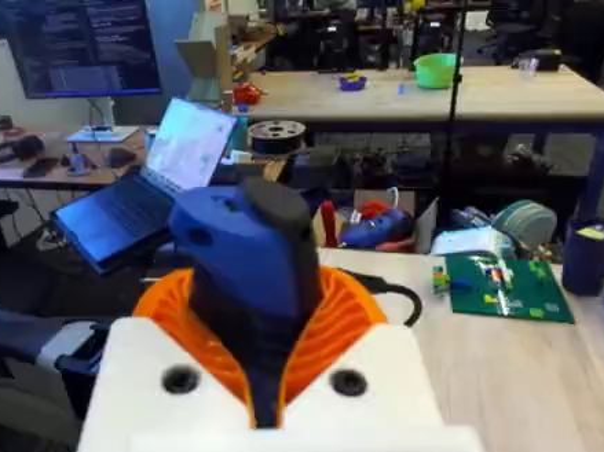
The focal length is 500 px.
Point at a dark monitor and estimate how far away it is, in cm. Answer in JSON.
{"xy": [80, 40], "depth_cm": 181.4}
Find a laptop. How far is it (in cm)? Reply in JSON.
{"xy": [113, 221], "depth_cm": 109.6}
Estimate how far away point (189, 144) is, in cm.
115.6
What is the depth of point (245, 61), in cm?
265.6
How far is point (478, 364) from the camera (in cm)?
62.4
